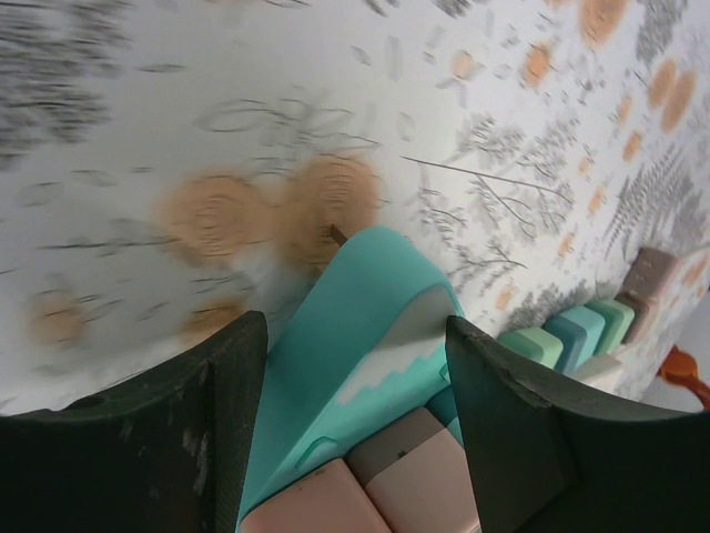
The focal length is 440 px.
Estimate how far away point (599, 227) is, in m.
0.309
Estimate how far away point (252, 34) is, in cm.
11.6
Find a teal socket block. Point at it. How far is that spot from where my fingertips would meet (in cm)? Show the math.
Where the fingertips would meet: pixel (354, 322), depth ≈ 14.9 cm
Teal socket block: pixel (617, 315), depth ≈ 34.4 cm
Forward = object depth − fingertip depth = 34.4 − 14.9 = 19.5 cm
Right of the fingertips ≈ 21.2 cm
Down from the fingertips ≈ 2.0 cm
Straight-line distance = √(forward² + right² + down²) = √(19.5² + 21.2² + 2.0²) = 28.9 cm
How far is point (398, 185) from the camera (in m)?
0.173
